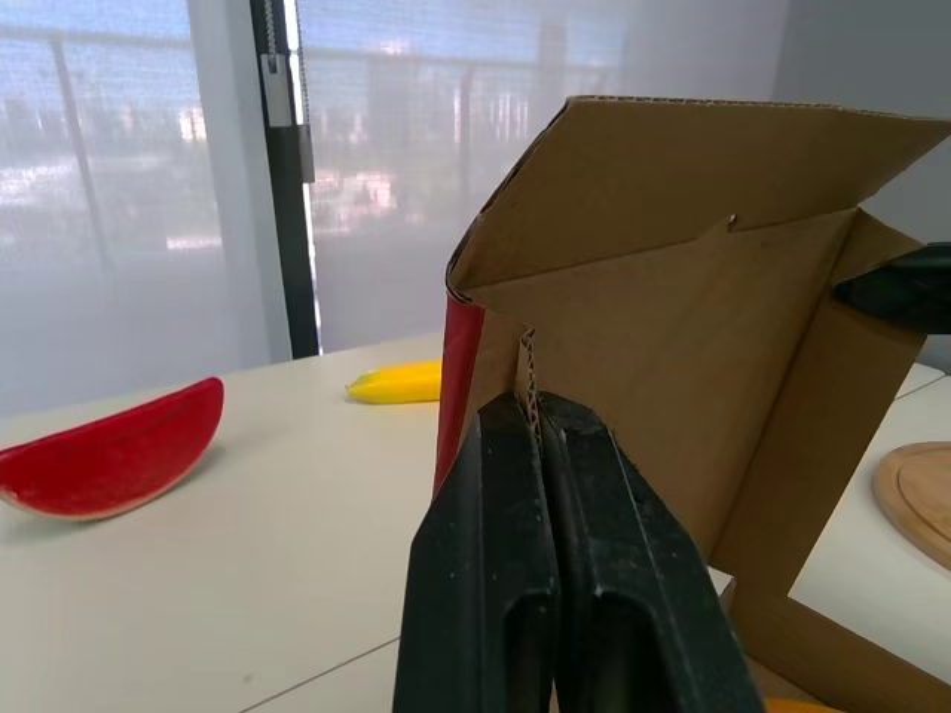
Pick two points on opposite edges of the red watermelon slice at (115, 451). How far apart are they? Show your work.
Physical span ≈ 6.3 cm
Edge pixels: (104, 418), (135, 507)
Apparent span = √((135 - 104)² + (507 - 418)²) = 94 px
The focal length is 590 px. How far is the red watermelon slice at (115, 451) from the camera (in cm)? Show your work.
Depth = focal length · physical span / apparent span = 590 · 6.3 / 94 = 39.5 cm
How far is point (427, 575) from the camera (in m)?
0.061
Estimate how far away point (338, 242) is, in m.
0.826
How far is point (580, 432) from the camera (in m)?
0.077
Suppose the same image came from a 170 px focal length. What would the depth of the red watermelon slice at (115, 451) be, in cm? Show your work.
Depth = focal length · physical span / apparent span = 170 · 6.3 / 94 = 11.4 cm
